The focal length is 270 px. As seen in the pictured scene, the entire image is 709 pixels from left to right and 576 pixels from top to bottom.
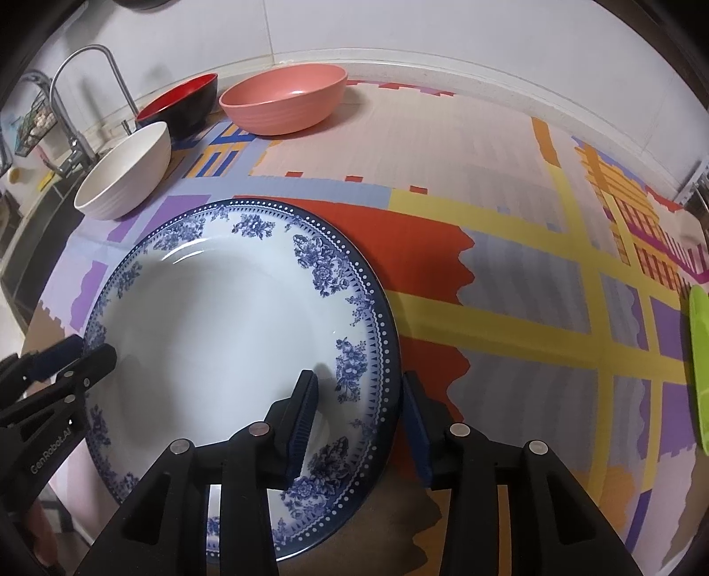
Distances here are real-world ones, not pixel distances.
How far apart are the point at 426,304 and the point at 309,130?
20.2cm

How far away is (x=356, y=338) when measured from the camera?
125mm

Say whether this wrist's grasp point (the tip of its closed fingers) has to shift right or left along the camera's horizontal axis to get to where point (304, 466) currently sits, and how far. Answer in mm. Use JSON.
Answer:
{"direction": "left", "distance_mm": 25}

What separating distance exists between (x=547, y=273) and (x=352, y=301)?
0.441 ft

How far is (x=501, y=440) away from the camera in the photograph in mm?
112

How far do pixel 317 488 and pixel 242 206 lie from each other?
0.16 m

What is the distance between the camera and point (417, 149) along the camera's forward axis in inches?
8.04

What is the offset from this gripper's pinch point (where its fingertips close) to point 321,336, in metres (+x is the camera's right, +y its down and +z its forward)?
(-0.019, -0.021, 0.003)

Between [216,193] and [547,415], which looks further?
[216,193]

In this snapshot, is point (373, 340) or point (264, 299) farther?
point (264, 299)

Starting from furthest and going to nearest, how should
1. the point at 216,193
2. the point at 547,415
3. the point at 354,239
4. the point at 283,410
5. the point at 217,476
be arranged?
1. the point at 216,193
2. the point at 354,239
3. the point at 547,415
4. the point at 283,410
5. the point at 217,476

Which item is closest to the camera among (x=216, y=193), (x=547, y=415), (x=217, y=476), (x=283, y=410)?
(x=217, y=476)

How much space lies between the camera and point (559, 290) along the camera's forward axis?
14.7 cm

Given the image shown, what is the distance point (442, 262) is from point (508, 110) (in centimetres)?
26.7

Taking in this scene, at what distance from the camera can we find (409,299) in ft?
0.48

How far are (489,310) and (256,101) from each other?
30.3 cm

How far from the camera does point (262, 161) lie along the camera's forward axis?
20.5cm

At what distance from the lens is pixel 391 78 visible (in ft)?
0.82

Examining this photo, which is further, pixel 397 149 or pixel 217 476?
pixel 397 149

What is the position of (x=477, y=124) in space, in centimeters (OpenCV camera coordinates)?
(12.7, -19.2, 22.5)

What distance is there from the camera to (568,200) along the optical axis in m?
0.18

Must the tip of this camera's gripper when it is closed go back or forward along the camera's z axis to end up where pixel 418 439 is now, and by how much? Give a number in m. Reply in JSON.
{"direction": "back", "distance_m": 0.049}

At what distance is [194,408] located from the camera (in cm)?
12.3

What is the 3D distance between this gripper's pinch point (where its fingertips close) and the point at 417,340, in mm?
35

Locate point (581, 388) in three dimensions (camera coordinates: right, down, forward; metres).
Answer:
(0.135, 0.051, 0.118)

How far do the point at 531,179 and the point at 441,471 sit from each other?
0.807ft

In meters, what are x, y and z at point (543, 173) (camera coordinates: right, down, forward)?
(0.181, -0.128, 0.199)
